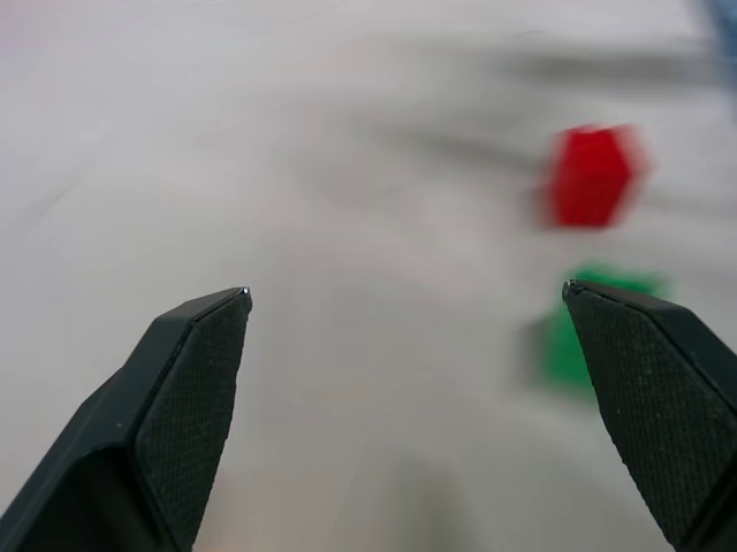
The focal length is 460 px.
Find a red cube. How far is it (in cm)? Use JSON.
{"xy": [597, 169], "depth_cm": 20.1}
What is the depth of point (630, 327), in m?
0.08
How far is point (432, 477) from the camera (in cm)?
13.5
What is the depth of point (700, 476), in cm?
6.2
